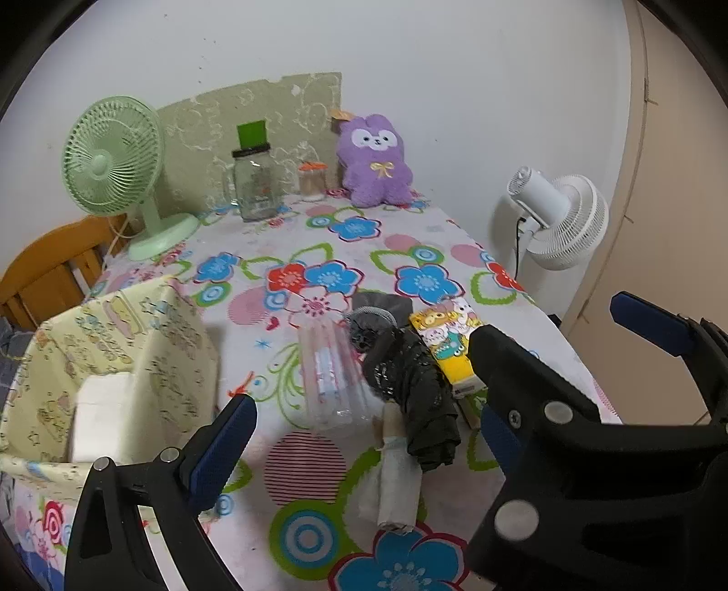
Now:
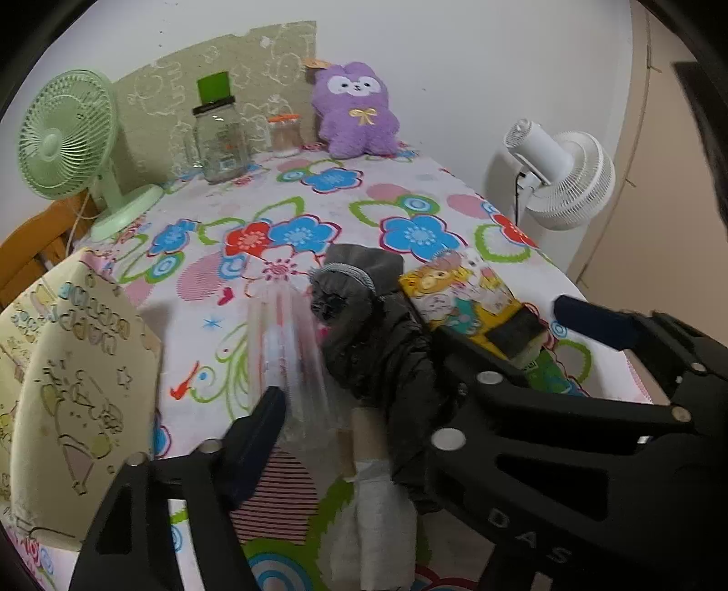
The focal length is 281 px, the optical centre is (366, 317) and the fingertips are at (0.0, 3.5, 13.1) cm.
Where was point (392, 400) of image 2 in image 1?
[408, 397]
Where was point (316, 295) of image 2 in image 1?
[354, 330]
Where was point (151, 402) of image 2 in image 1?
[212, 399]
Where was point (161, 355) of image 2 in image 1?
[218, 365]
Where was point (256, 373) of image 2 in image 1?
[313, 381]
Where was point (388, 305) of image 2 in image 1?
[406, 335]
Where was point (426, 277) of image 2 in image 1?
[428, 317]
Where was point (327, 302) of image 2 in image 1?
[363, 335]
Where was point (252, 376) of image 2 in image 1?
[309, 383]
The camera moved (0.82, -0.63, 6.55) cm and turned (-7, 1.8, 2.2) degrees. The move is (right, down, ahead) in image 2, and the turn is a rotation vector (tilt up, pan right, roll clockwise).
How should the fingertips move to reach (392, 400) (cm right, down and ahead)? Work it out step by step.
Same point in image 1: (408, 397)
Lens distortion: small
With the camera's turn undone = (408, 397) rotated by (7, -1.8, -2.2) degrees = (400, 359)
Shift in y = 359 - 400 = -41 px
Pixels from centre = 359 - 317 = 42 px
Depth = (focal length * move down - pixels from centre * move ahead) / shift = (281 * (-0.63) - 42 * 6.55) / (-41) = (-177.03 - 275.1) / (-41) = -452.13 / (-41) = 11.0 cm
Right of the camera = (x - centre x) * depth / focal length = (392 - 366) * 11.0 / 281 = 1.0 cm
Down from the camera = (y - centre y) * depth / focal length = (400 - 317) * 11.0 / 281 = 3.2 cm
From the fingertips = (right, down, depth) - fingertips = (1.0, 3.2, 11.0) - (0.0, 3.5, 13.1) = (1.0, -0.3, -2.1) cm
Between the fingers? yes
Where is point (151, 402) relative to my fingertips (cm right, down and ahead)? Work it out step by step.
Same point in image 1: (212, 399)
Lens distortion: too large to triangulate
Depth ≈ 13.2 cm
Right of the camera ≈ -13.6 cm
Down from the camera ≈ 5.3 cm
From the fingertips = (right, down, depth) - fingertips = (-13.6, 5.3, 13.2) - (0.0, 3.5, 13.1) = (-13.6, 1.8, 0.1) cm
Between the fingers? no
